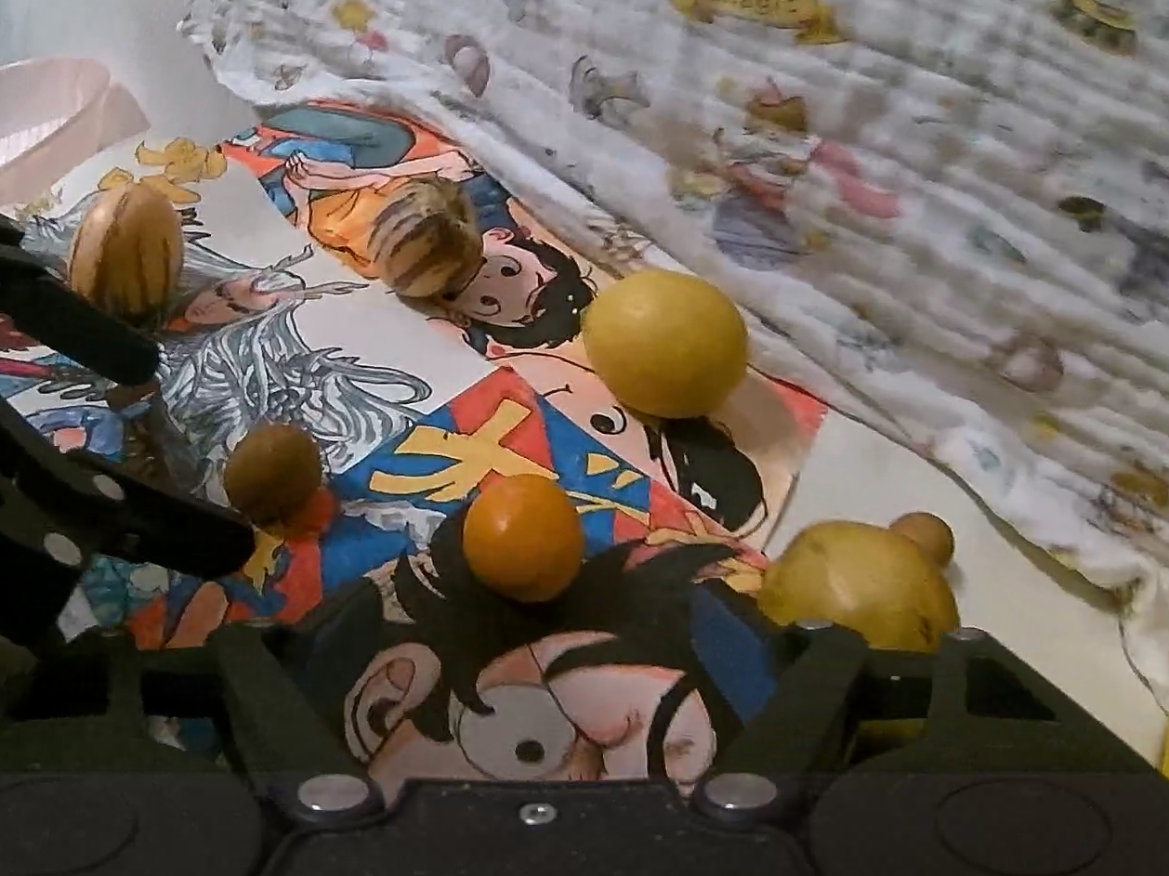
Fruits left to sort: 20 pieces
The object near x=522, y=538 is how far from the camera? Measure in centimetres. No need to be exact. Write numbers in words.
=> eighteen centimetres
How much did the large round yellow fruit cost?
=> The photo can't show what the yellow fruit cost.
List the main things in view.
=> Assorted fruits, cartoon drawings, a printed white cloth, a pink container, black gripper parts
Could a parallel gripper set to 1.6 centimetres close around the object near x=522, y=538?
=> no
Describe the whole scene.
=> Several fruits and round objects in yellow, orange and brown, two of them striped, are scattered over colourful cartoon-style drawings. A wrinkled white cloth with printed pictures covers the upper right, and black gripper parts show along the left and bottom edges.
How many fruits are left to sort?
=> 20 pieces
